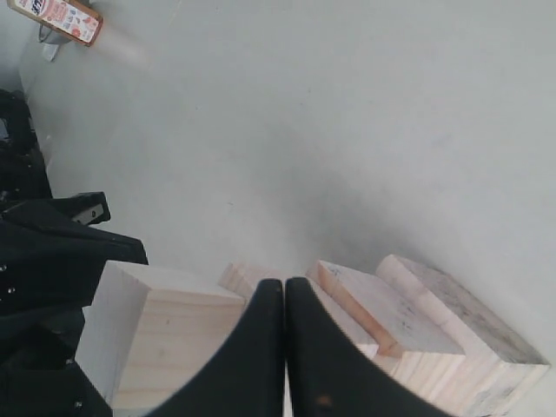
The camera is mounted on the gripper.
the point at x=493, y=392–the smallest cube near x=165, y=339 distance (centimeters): 16.4
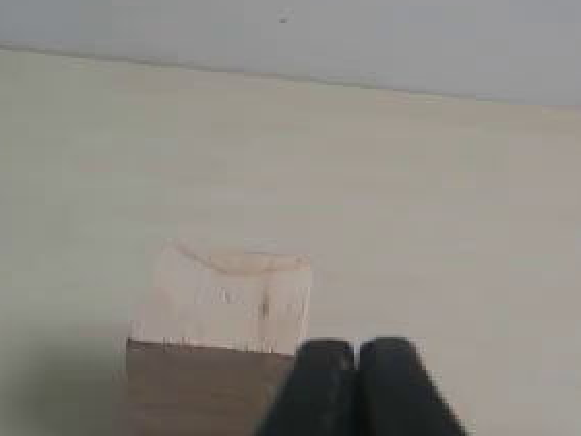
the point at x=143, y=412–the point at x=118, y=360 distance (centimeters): 7.3
